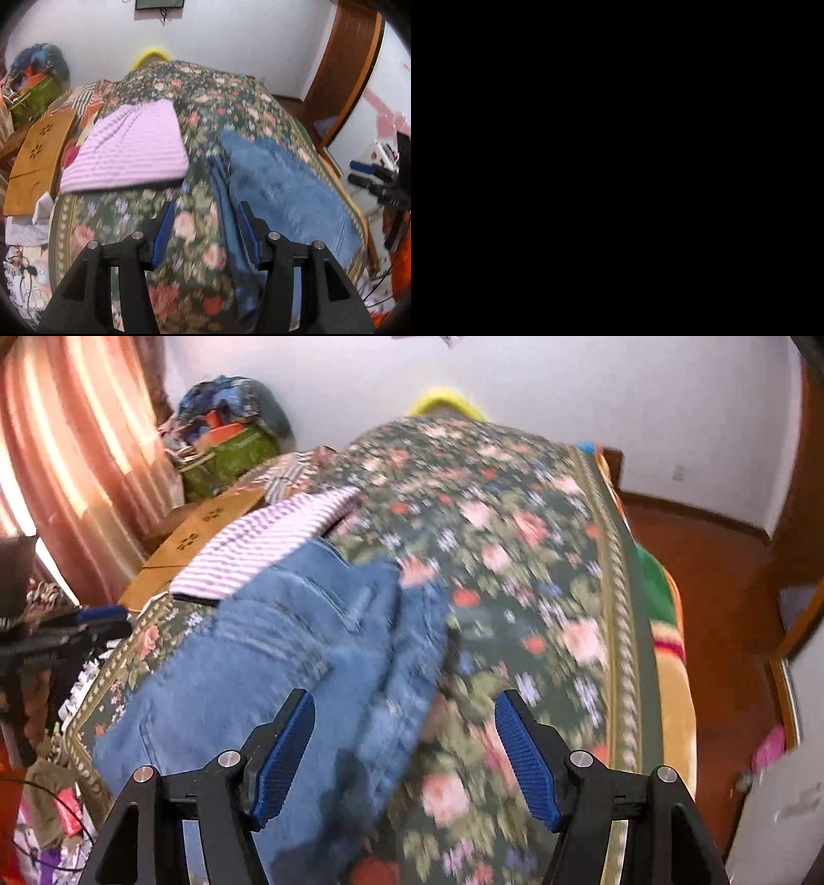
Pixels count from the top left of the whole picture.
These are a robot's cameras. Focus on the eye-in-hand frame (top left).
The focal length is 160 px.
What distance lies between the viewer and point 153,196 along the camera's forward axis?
0.922ft

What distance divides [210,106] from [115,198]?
34.3cm

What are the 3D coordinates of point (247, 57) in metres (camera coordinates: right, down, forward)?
(0.450, -1.185, 1.394)

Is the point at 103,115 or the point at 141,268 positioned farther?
the point at 103,115

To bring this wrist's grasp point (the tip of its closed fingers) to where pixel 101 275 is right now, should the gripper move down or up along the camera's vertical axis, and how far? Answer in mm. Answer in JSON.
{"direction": "down", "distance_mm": 18}

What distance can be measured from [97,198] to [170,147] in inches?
7.04

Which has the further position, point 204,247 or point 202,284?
point 204,247

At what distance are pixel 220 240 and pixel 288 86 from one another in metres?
2.351

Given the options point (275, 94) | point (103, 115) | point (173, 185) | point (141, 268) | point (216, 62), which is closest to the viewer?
point (141, 268)

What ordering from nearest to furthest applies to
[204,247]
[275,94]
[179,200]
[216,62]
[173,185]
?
[204,247] < [179,200] < [173,185] < [216,62] < [275,94]

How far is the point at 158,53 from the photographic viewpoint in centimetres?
112.2

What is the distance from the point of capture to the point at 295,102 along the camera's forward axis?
2.027m

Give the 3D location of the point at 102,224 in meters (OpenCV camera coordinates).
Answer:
(-0.173, 0.096, 0.209)

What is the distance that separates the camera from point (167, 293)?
15.8cm

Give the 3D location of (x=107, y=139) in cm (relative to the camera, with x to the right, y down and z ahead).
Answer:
(-22.8, -6.1, 30.8)

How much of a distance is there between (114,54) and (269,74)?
175.0 cm

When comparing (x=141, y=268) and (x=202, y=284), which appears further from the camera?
(x=202, y=284)

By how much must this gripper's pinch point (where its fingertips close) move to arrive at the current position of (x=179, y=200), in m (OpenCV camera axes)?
(-0.044, 0.023, 0.130)

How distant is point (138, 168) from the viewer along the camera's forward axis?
0.280 meters

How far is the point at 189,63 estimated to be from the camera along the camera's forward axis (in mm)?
683

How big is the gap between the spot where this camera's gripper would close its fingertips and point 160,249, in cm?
6.2

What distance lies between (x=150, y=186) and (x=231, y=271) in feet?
0.672

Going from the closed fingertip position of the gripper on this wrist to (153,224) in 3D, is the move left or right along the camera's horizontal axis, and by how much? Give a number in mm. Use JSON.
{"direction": "left", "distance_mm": 30}

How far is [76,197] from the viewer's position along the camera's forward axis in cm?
22.2

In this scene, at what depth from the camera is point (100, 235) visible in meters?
0.198

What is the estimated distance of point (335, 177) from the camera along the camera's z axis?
41.0cm

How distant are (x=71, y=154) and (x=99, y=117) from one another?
204 millimetres
